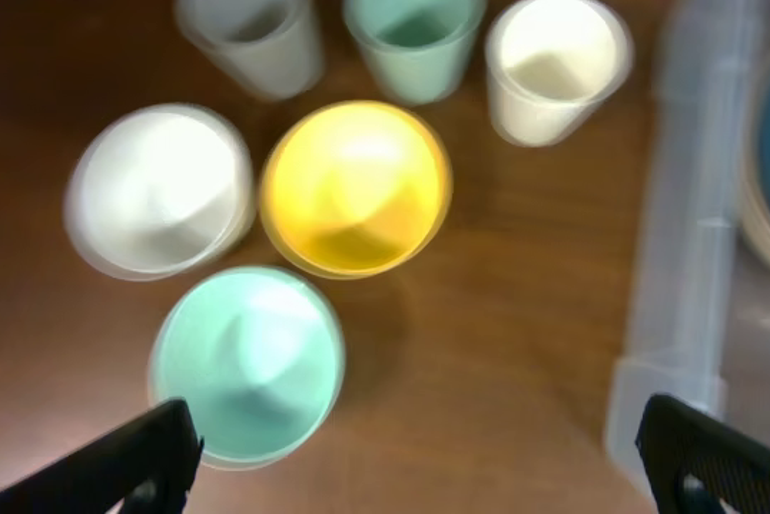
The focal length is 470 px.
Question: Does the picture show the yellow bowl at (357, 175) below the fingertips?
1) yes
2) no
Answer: 2) no

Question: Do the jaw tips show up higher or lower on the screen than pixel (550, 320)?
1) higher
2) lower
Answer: 2) lower

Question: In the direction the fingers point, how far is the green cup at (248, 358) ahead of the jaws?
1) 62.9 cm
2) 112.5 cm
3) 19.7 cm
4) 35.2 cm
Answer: 3) 19.7 cm

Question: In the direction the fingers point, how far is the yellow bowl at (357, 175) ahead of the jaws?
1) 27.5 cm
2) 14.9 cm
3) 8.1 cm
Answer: 1) 27.5 cm

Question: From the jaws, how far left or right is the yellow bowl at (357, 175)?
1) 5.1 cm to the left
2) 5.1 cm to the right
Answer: 1) 5.1 cm to the left

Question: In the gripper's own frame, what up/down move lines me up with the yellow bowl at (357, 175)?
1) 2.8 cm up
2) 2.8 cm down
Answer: 2) 2.8 cm down

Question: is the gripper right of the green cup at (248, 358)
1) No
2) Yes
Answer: 2) Yes

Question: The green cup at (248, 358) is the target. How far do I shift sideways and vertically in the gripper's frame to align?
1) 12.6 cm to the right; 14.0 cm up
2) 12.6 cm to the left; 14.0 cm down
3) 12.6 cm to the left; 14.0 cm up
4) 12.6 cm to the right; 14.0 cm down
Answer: 2) 12.6 cm to the left; 14.0 cm down

